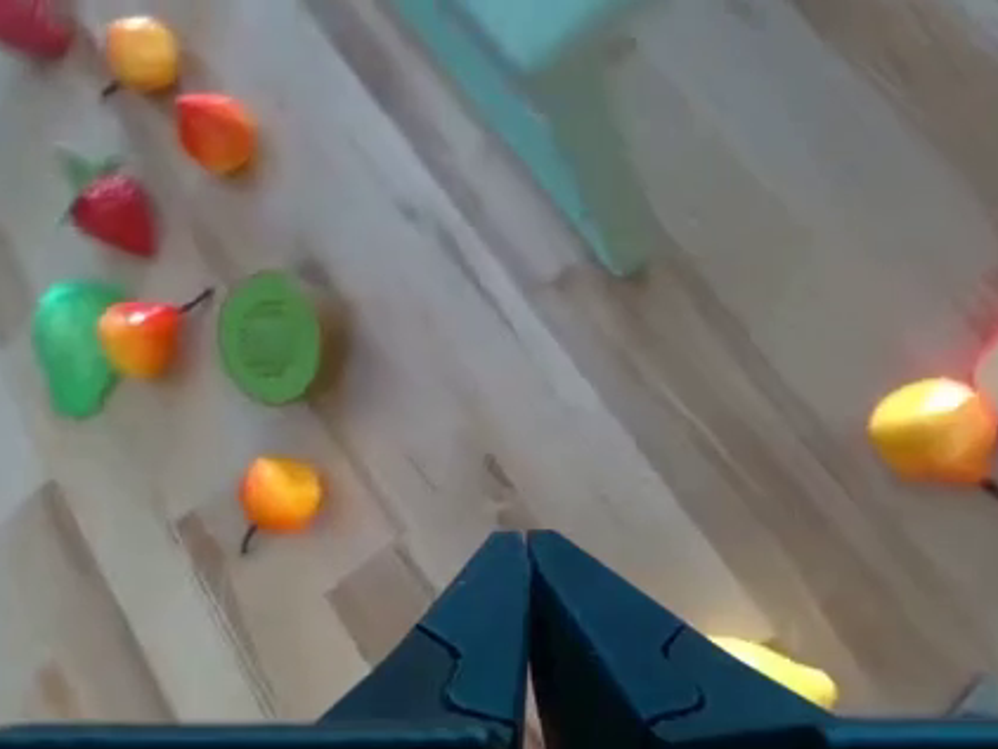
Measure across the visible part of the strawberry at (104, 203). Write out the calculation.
True size ≈ 3.2 cm
Edge pixels: (71, 209), (150, 197)
Apparent size = √((150 - 71)² + (209 - 197)²) = 80 px
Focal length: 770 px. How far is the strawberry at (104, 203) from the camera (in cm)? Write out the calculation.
Depth = focal length · true size / apparent size = 770 · 3.2 / 80 = 30.8 cm
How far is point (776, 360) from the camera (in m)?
0.254
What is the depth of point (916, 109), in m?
0.245
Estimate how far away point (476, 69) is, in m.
0.295
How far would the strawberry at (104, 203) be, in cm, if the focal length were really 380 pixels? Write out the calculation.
Depth = focal length · true size / apparent size = 380 · 3.2 / 80 = 15.2 cm
